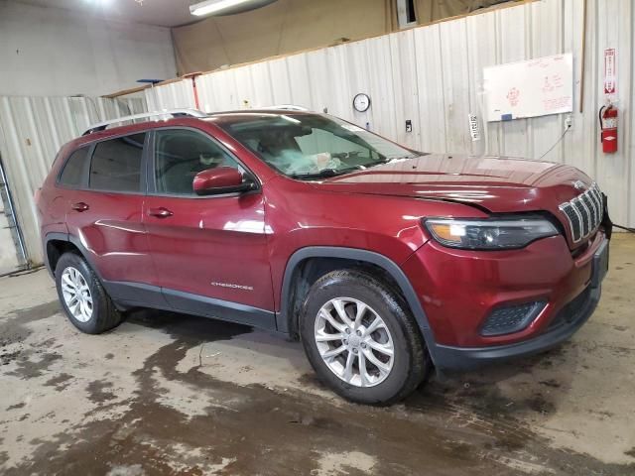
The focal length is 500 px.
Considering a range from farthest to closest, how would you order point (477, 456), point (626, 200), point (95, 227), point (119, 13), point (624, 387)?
point (119, 13), point (626, 200), point (95, 227), point (624, 387), point (477, 456)

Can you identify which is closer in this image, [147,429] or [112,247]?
[147,429]

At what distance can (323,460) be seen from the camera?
87.9 inches

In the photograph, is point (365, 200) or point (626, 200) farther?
point (626, 200)

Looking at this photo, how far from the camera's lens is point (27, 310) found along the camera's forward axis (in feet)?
17.0

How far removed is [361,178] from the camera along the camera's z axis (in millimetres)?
2627

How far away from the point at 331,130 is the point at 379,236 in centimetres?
154

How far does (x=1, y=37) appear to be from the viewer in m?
7.50

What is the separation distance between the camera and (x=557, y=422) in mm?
2311

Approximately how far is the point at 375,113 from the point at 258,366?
418 cm

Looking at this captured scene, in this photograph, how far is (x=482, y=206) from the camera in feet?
6.96

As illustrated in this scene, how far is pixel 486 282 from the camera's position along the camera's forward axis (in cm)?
208

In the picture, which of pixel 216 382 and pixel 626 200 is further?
pixel 626 200

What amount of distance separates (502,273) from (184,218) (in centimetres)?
186

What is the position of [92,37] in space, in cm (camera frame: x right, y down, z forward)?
(-397, -355, 883)

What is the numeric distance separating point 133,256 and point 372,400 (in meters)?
1.93

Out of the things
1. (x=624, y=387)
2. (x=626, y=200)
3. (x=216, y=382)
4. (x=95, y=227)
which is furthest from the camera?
(x=626, y=200)

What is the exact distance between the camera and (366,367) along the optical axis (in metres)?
2.57

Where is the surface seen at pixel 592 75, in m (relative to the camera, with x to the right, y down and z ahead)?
(2.81, -1.66, 5.11)

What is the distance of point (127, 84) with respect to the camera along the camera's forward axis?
9383 millimetres

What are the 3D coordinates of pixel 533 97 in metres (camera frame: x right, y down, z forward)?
(2.31, -1.50, 5.36)

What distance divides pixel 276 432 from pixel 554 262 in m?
1.53

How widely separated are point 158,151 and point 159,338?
59.3 inches
